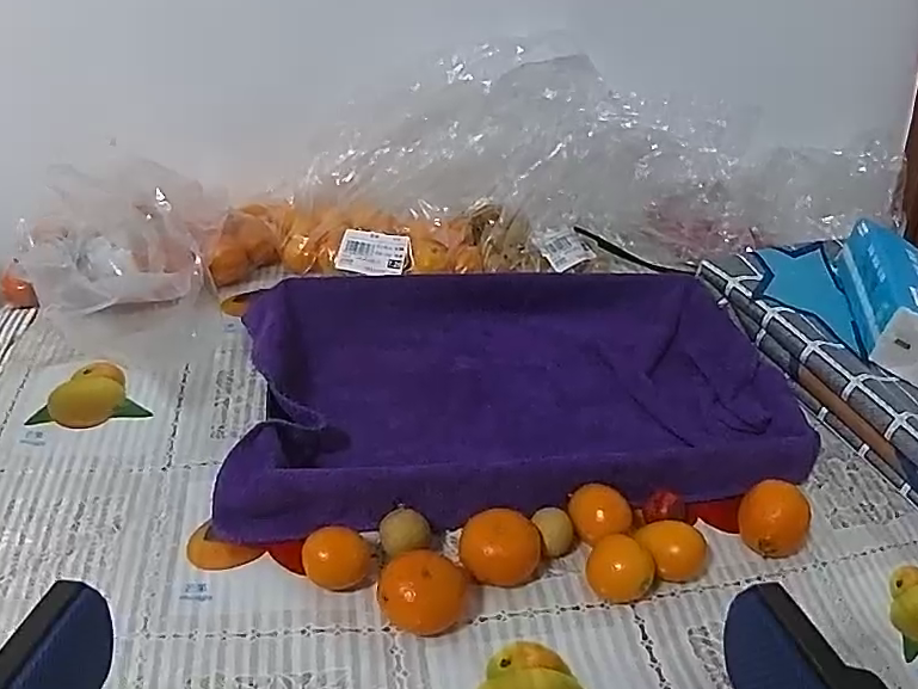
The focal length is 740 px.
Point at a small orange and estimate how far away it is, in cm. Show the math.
Position in the image: (501, 543)
Edge pixels: (459, 547), (542, 547)
Size in pixels = 542 − 459 = 83 px
Physical size ≈ 4.1 cm
Distance from the camera = focal length × physical size ÷ size in pixels = 740 × 4.1 ÷ 83 = 36.6 cm
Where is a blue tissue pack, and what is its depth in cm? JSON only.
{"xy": [906, 318], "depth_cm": 45.8}
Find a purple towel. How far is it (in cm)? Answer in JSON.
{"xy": [448, 398], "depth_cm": 47.5}
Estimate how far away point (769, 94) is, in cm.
66.0
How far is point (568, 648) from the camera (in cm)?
33.0
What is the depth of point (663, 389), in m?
0.488
